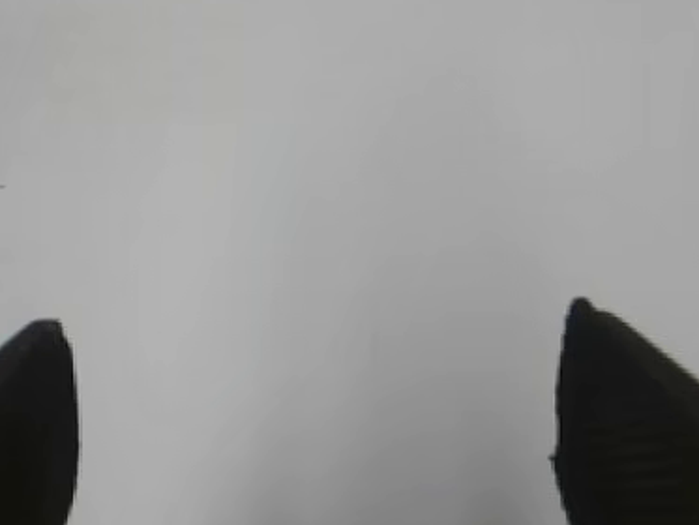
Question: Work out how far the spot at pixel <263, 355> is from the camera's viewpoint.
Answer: Somewhere near 35.5 centimetres.

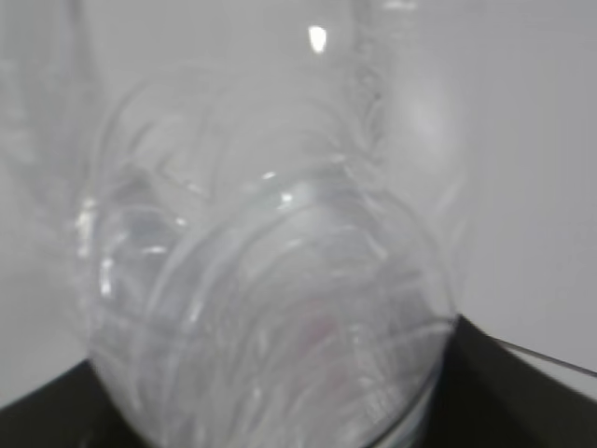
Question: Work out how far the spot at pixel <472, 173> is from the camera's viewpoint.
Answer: Somewhere near 29.0 centimetres.

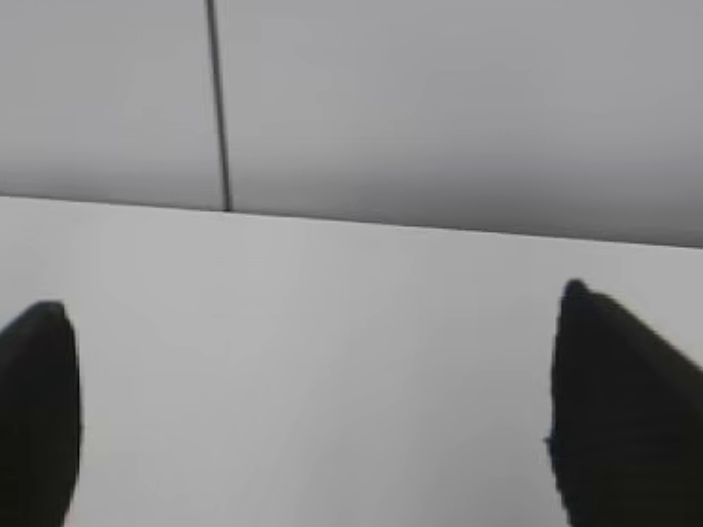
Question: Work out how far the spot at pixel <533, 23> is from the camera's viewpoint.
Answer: Somewhere near 42.0 centimetres.

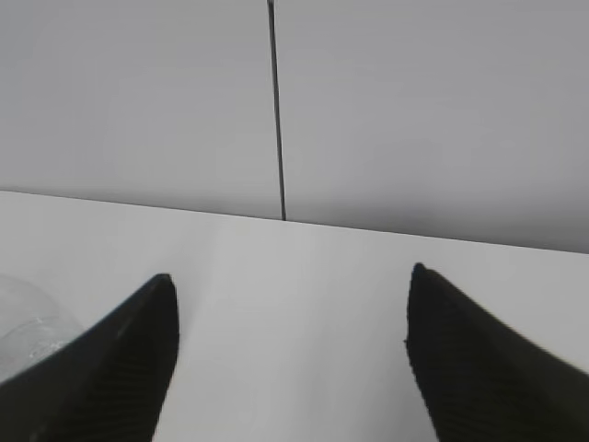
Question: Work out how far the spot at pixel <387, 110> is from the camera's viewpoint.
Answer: Somewhere near 40.8 centimetres.

